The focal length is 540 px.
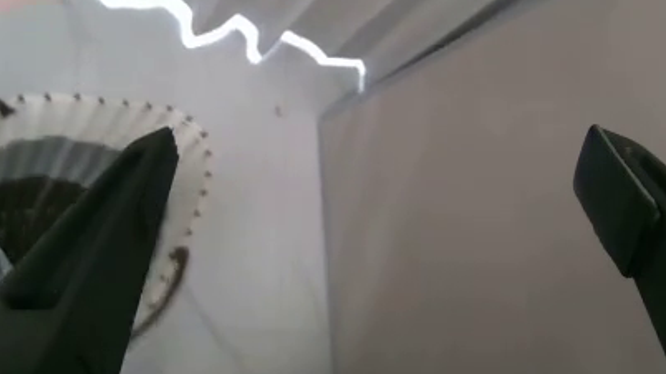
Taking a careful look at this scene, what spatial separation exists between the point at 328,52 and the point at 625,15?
82.4 centimetres

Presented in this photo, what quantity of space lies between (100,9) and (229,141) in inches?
17.72

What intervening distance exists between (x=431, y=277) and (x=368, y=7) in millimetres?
703

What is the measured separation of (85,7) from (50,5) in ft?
0.254

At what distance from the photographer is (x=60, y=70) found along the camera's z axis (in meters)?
1.188

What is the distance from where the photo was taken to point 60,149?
873 mm

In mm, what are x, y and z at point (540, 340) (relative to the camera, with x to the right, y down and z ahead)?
(374, 275, 968)

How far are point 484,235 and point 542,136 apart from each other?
232 millimetres

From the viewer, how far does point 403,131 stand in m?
1.336

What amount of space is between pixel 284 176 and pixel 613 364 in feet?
2.906

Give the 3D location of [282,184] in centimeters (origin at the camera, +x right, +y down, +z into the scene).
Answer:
(-13.5, -0.8, 143.9)

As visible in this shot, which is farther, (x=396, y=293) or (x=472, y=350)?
(x=396, y=293)

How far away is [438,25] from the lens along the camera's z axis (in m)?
1.444

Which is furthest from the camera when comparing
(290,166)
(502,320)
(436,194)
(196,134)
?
(290,166)

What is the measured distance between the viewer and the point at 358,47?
1.552 metres

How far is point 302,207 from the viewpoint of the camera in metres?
1.457

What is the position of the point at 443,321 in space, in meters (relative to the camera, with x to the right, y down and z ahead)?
(0.232, 0.283, 1.134)

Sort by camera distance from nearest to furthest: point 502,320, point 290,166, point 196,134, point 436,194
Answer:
point 196,134, point 502,320, point 436,194, point 290,166

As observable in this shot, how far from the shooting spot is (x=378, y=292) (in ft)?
4.234

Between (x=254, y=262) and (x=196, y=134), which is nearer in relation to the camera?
(x=196, y=134)

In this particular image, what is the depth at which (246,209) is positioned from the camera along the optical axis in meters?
1.354

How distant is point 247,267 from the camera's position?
131.0 cm

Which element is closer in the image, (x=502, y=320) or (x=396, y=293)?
(x=502, y=320)
